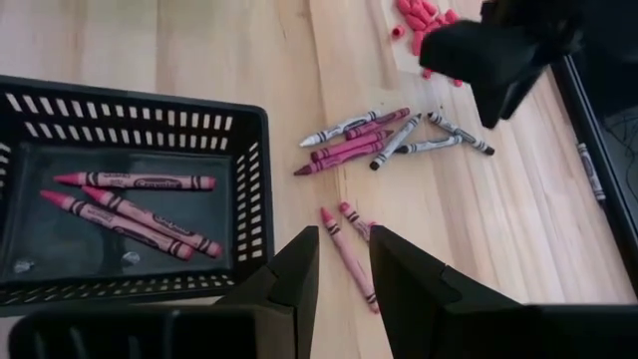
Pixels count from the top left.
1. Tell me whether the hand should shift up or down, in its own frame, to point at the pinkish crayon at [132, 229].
down
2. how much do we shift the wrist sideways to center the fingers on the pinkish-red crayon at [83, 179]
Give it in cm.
15.3 to the left
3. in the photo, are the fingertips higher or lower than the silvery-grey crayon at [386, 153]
lower
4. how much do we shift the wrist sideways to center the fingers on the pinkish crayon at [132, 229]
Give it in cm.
12.4 to the left
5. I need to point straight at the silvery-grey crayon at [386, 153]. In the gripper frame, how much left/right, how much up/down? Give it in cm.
5.3 to the right; 2.4 down
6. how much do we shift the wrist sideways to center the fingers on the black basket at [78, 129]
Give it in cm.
15.4 to the left
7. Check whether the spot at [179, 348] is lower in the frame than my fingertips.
yes
